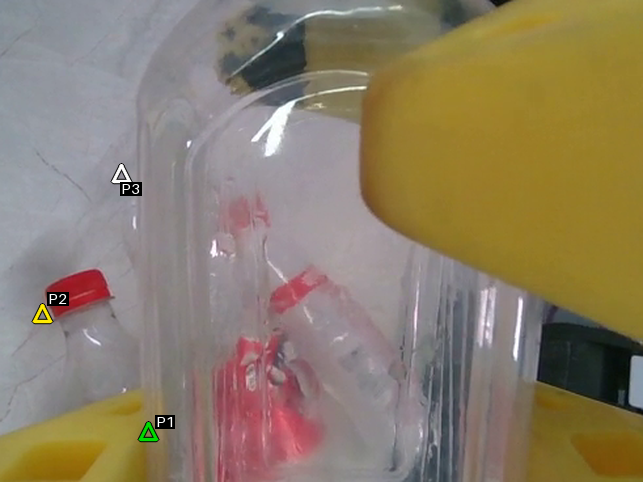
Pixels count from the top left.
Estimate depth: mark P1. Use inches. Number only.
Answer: 2.8
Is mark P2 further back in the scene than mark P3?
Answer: No.
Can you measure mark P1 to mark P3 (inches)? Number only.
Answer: 11.6
